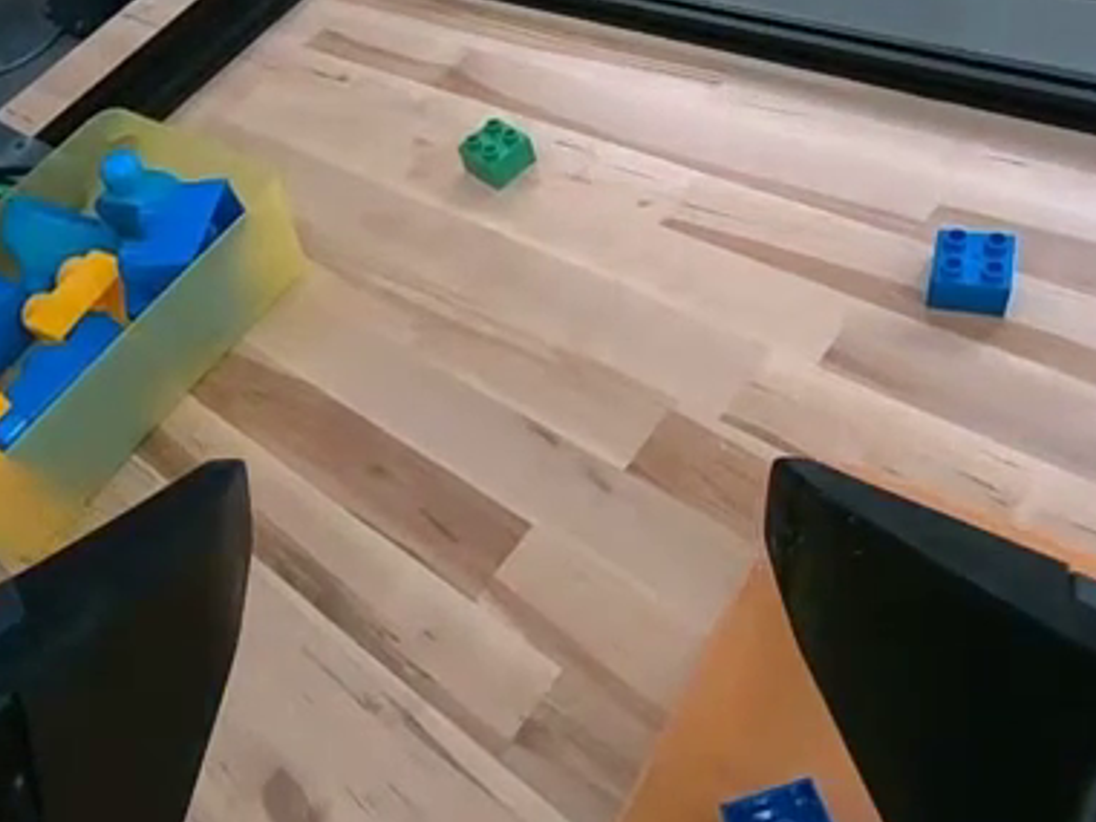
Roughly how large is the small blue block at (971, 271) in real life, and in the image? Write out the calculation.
Actual size ≈ 3.7 cm
Endpoints: (967, 309), (977, 232)
Size in the image = √((977 − 967)² + (309 − 232)²) = 78 px
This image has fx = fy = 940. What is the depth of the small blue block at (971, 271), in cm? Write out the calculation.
Depth = focal length × actual size / size in the image = 940 × 3.7 / 78 = 44.6 cm
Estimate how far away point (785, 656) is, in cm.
35.7
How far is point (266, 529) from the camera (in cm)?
46.6
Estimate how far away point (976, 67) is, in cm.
49.5
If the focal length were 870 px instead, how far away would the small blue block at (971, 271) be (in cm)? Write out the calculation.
Depth = focal length × actual size / size in the image = 870 × 3.7 / 78 = 41.3 cm
